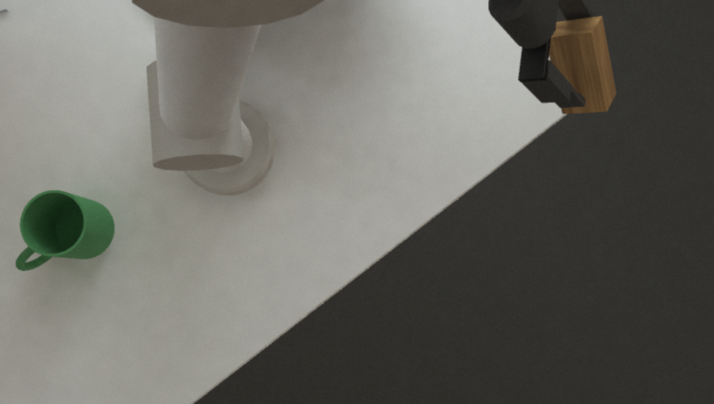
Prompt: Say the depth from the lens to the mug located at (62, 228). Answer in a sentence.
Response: The z-distance from the camera to the mug located at (62, 228) is 940 mm.

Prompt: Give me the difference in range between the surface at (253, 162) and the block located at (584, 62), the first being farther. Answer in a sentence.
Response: In this image, the surface at (253, 162) is behind the block located at (584, 62) by roughly 235 mm.

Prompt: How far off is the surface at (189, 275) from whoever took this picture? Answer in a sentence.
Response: Looking through the camera, the surface at (189, 275) is about 937 mm away.

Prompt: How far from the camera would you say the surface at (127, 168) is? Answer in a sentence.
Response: The depth of the surface at (127, 168) is 952 mm.

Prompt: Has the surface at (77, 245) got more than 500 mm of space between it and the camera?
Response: Yes.

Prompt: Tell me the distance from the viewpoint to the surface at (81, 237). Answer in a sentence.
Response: The surface at (81, 237) is at a depth of 845 mm.

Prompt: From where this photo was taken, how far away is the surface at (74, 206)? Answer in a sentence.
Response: From the viewpoint of this photo, the surface at (74, 206) is 943 mm away.

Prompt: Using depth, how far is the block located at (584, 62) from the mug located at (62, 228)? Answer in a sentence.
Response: The block located at (584, 62) and the mug located at (62, 228) sit about 645 mm from each other.

